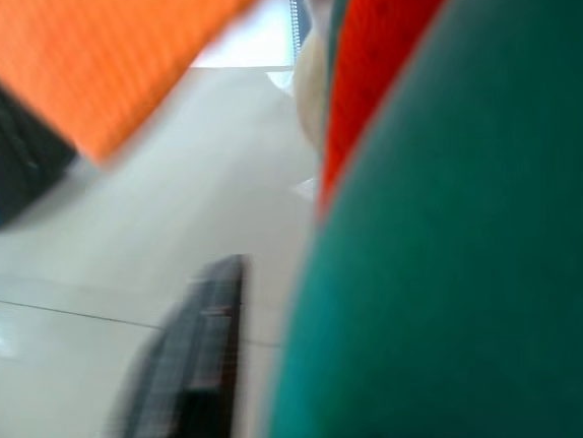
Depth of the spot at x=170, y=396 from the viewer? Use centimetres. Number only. 6.2
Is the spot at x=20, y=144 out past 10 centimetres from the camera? yep
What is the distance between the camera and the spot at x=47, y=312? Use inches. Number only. 10.1
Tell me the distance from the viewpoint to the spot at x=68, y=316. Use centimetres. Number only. 25.2
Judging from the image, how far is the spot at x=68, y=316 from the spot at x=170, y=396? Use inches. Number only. 9.1
